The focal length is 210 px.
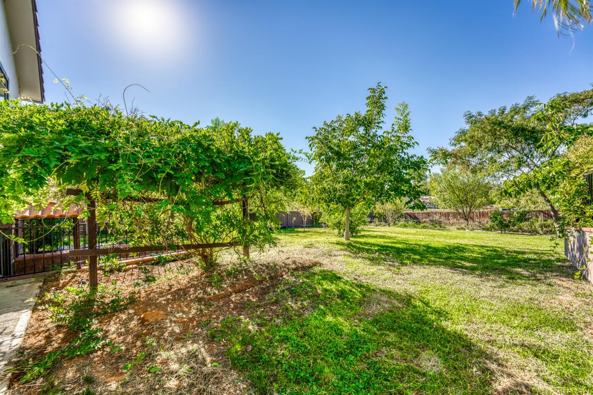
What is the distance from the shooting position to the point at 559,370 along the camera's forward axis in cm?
201

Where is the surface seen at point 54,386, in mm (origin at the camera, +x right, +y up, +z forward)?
(-2028, -1588, 1800)

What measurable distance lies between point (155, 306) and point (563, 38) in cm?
725

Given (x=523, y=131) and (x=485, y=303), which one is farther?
(x=523, y=131)

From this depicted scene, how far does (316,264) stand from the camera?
5547 mm

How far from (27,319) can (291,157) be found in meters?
4.43

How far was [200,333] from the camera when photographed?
8.43 feet

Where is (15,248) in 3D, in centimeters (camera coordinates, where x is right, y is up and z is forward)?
(-744, -134, 569)

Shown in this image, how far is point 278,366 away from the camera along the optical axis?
6.74ft

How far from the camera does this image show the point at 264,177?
129 inches

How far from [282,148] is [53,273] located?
6.43 metres

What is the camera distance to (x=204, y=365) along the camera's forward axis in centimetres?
204

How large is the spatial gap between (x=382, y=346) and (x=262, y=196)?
8.86ft

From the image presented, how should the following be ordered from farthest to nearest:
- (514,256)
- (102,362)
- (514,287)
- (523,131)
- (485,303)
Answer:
(523,131) > (514,256) > (514,287) > (485,303) > (102,362)

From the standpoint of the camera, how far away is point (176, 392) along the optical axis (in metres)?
1.73

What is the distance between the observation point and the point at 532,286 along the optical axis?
4.21 m

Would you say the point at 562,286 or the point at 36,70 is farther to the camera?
the point at 36,70

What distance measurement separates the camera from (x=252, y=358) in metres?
2.16

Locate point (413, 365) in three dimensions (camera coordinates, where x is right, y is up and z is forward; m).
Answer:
(1.13, -1.62, 2.07)

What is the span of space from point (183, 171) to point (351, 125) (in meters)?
6.41

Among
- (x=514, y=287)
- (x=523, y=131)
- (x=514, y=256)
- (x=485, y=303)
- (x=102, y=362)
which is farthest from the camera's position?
(x=523, y=131)

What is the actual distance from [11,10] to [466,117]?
19294mm
